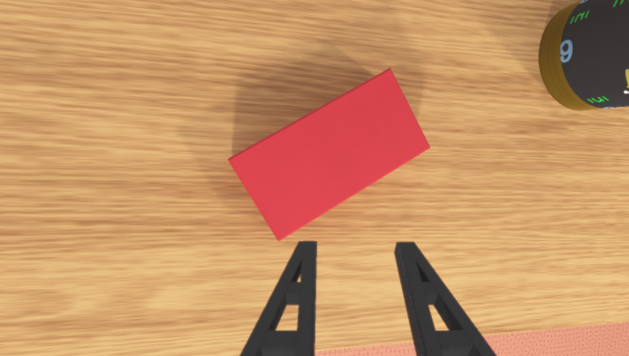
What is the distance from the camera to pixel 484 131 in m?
0.19

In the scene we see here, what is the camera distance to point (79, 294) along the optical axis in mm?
164

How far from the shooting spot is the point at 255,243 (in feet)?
0.57

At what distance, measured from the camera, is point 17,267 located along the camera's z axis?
0.519ft

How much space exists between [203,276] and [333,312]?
7.3 cm

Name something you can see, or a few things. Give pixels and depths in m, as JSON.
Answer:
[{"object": "block", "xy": [329, 154], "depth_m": 0.153}]

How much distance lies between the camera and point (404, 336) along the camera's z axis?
7.63 inches

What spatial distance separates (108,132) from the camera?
6.22 inches

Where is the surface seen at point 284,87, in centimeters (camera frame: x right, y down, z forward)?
(-1.5, -4.7, 16.8)

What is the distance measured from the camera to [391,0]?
6.79 inches

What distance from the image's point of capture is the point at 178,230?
0.550 ft

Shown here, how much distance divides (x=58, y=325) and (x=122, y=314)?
0.089ft

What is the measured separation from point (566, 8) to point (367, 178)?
161 millimetres

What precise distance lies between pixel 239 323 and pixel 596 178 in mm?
237

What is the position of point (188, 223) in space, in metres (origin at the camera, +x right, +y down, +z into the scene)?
(-0.063, 0.022, 0.168)

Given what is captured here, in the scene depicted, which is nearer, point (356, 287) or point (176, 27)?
point (176, 27)
